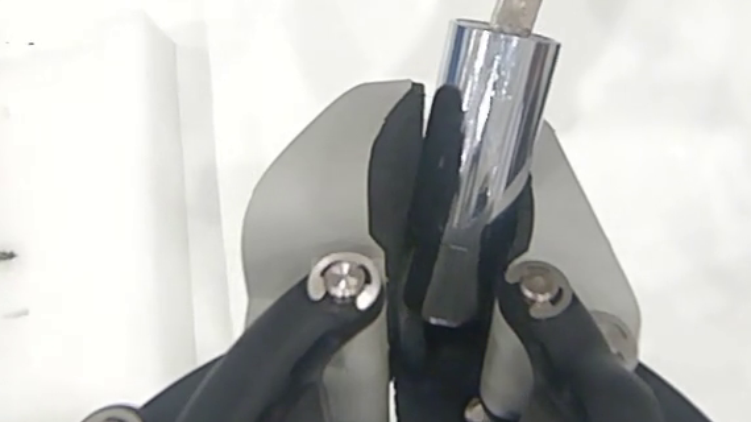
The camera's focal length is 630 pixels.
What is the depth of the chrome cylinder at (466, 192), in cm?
10.7
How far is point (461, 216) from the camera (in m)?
0.106
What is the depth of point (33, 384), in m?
0.347
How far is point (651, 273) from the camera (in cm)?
36.4
